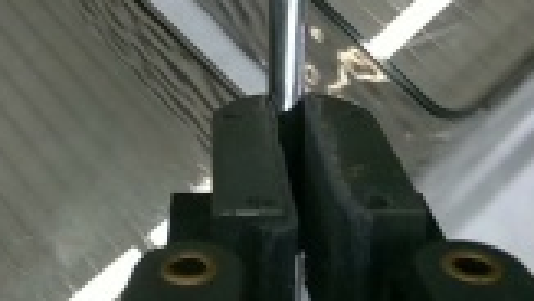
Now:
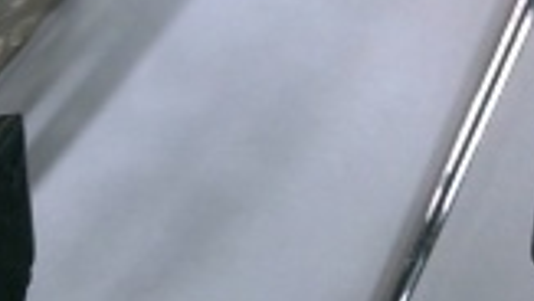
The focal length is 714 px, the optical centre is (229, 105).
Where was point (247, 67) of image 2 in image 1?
out of view
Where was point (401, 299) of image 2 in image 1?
out of view
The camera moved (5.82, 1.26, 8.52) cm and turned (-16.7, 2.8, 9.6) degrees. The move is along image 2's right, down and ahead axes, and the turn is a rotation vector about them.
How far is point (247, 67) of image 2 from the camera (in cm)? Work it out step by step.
Same point in image 1: out of view, so can't triangulate
Depth ~ 17.7 cm
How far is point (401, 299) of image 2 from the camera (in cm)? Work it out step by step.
Same point in image 1: out of view, so can't triangulate
Depth ~ 16.9 cm
